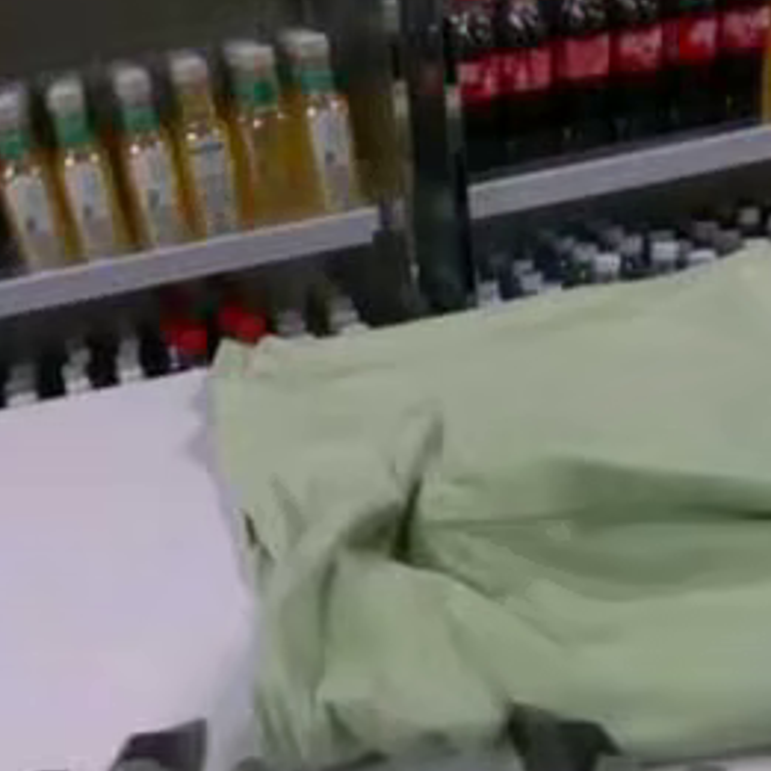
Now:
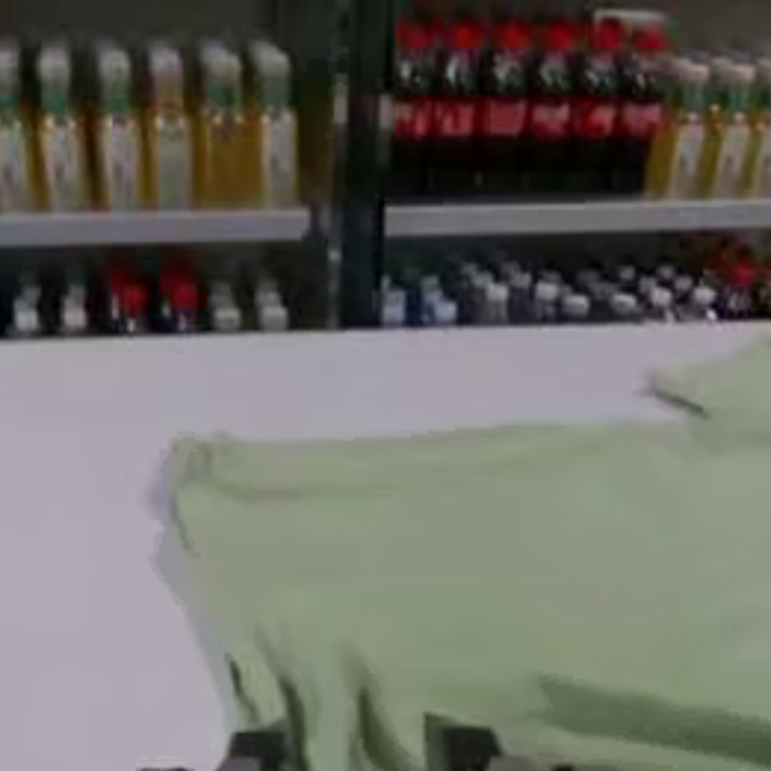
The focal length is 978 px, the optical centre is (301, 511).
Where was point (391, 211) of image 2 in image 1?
[473, 190]
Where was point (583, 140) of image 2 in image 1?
[683, 67]
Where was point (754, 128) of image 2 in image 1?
out of view
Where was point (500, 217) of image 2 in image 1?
[600, 173]
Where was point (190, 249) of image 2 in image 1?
[248, 278]
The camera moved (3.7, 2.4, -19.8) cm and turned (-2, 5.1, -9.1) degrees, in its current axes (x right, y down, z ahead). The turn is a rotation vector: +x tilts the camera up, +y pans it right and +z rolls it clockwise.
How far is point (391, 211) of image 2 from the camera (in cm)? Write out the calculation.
Match in image 1: (473, 190)
Lens distortion: small
Without the rotation = (473, 190) rotated by (2, -5.1, 9.1) degrees = (437, 181)
Disparity in x = 437 - 391 = 46 px
Pixels from centre = 437 - 301 = 136 px
Depth = (focal length * move right - pixels from centre * move ahead) / disparity = (978 * 3.7 - 136 * (-19.8)) / 46 = (3618.6 - (-2692.8)) / 46 = 6311.4 / 46 = 137.2 cm
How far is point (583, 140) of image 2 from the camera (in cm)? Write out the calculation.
Match in image 1: (683, 67)
Lens distortion: small
Without the rotation = (683, 67) rotated by (2, -5.1, 9.1) degrees = (657, 99)
Disparity in x = 657 - 583 = 74 px
Pixels from centre = 657 - 301 = 356 px
Depth = (focal length * move right - pixels from centre * move ahead) / disparity = (978 * 3.7 - 356 * (-19.8)) / 74 = (3618.6 - (-7048.8)) / 74 = 10667.4 / 74 = 144.2 cm
